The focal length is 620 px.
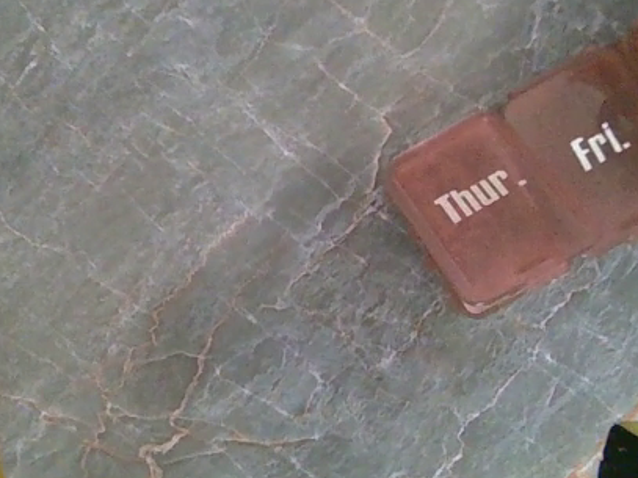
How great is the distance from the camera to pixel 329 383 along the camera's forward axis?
0.16m

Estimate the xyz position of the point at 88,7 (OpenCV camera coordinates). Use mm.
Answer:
(-59, -60, 154)

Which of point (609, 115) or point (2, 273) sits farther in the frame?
point (2, 273)

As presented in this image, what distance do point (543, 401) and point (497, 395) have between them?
1.1 cm

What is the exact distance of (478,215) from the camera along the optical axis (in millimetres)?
137

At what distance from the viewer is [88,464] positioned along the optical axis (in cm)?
16.1

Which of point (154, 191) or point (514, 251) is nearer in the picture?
point (514, 251)

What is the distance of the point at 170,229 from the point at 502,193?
0.08 meters

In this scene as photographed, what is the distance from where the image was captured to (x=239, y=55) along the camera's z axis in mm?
154

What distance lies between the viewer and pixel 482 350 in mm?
158

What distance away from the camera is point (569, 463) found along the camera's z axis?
0.16 meters

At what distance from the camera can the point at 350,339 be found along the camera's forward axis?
158 mm

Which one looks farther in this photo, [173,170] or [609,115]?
[173,170]

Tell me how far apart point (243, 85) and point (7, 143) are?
0.210 feet

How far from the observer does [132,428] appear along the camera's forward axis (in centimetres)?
16.0

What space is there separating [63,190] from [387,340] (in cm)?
9.2

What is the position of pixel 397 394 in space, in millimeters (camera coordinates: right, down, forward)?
(20, 39, 159)

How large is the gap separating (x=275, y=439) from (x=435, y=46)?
10.8 centimetres

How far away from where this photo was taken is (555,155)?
133 millimetres

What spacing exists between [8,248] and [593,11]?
0.16m

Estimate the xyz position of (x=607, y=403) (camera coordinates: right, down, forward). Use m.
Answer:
(0.072, 0.041, 0.158)
